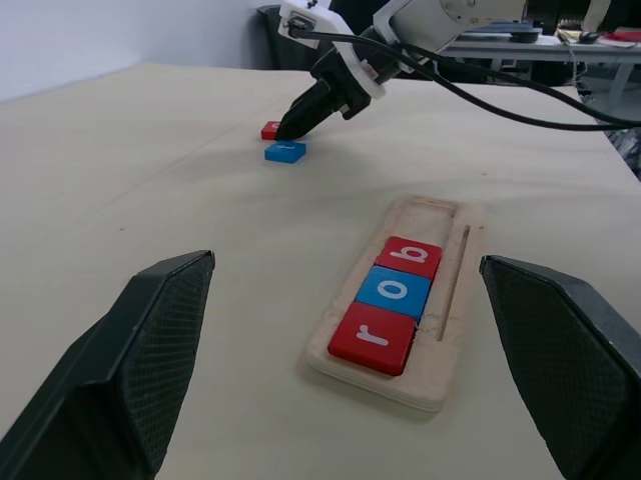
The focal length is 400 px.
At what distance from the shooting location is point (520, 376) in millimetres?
86

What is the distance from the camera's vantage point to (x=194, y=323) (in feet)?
0.30

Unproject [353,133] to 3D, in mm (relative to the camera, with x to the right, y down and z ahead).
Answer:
(33, -119, 422)

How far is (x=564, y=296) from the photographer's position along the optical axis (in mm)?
71

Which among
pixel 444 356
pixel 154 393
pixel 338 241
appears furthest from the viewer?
pixel 338 241

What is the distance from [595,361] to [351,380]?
0.364 ft

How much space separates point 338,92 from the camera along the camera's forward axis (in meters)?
0.34

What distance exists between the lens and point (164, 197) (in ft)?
1.02

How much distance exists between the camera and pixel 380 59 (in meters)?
0.32

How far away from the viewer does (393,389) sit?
0.16 m

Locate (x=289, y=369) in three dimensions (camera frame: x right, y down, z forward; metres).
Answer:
(-0.014, 0.055, 0.173)

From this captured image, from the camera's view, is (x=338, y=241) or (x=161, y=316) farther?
(x=338, y=241)

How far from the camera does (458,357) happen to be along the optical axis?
0.573ft

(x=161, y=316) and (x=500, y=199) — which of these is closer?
(x=161, y=316)

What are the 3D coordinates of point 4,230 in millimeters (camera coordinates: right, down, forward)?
(-220, -10, 270)

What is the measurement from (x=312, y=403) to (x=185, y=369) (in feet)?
0.28

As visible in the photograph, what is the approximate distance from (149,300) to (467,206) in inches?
9.98

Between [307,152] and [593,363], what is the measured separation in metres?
0.35

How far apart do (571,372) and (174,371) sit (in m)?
0.07

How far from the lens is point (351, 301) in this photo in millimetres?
198

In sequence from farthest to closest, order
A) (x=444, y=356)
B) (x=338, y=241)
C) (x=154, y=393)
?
(x=338, y=241)
(x=444, y=356)
(x=154, y=393)

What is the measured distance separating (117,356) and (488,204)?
277mm
